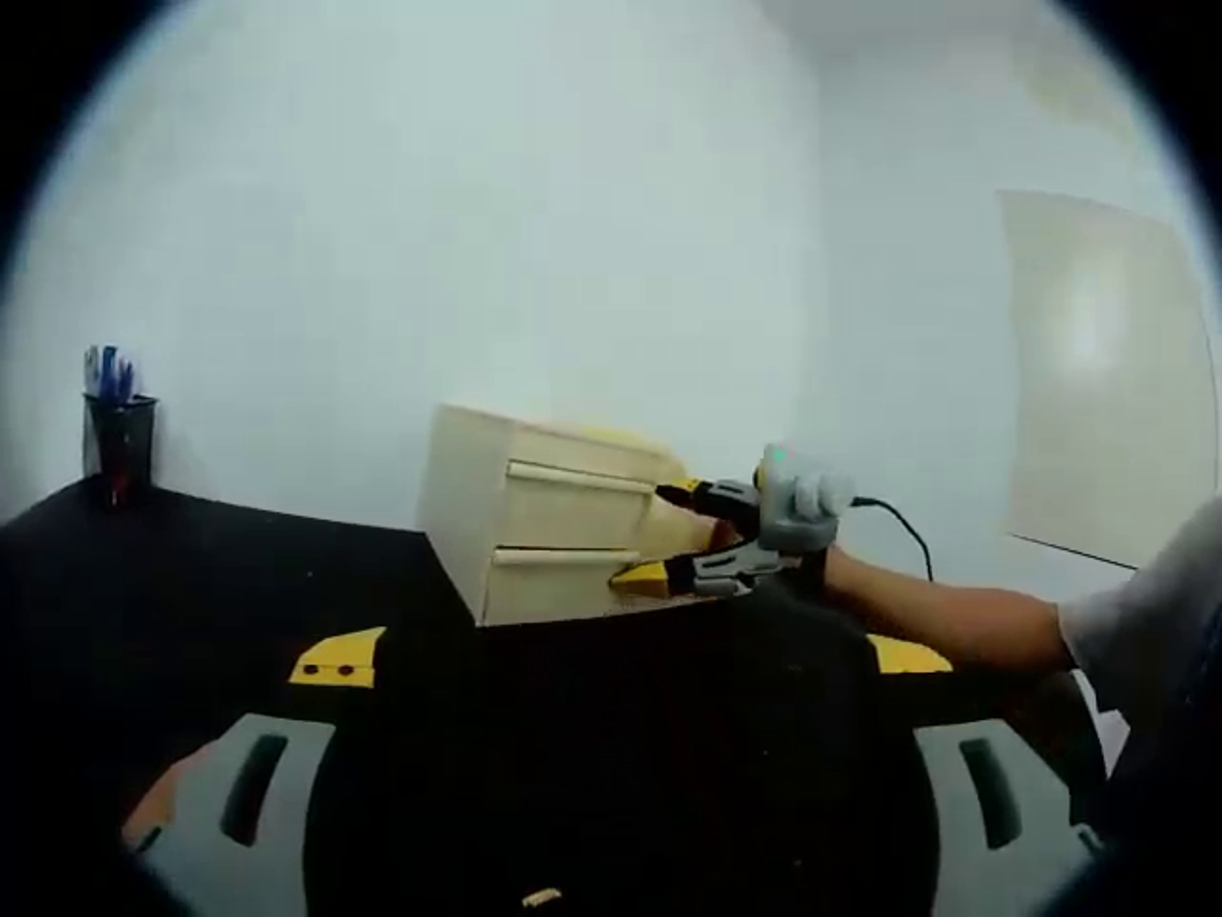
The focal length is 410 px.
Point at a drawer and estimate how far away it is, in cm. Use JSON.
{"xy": [554, 507], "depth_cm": 27.9}
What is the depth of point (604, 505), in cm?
30.6
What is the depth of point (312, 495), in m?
0.33
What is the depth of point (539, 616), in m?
0.29
